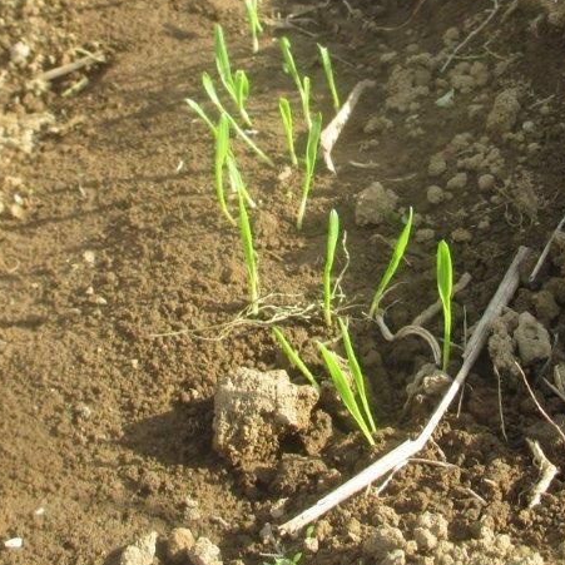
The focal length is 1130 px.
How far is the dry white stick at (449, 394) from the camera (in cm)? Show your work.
Edges: (529, 255), (282, 537)
Actual size ≈ 19.2 cm
Size in pixels = √((529 - 282)² + (537 - 255)²) = 375 px
Distance = focal length × actual size / size in pixels = 1130 × 19.2 / 375 = 57.9 cm
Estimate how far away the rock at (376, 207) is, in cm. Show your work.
Edges: (353, 204), (398, 204)
Actual size ≈ 2.8 cm
Size in pixels = 398 - 353 = 45 px
Distance = focal length × actual size / size in pixels = 1130 × 2.8 / 45 = 70.3 cm
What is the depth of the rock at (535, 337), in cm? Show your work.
Edges: (524, 311), (536, 363)
Actual size ≈ 2.9 cm
Size in pixels = √((536 - 524)² + (363 - 311)²) = 53 px
Distance = focal length × actual size / size in pixels = 1130 × 2.9 / 53 = 61.8 cm
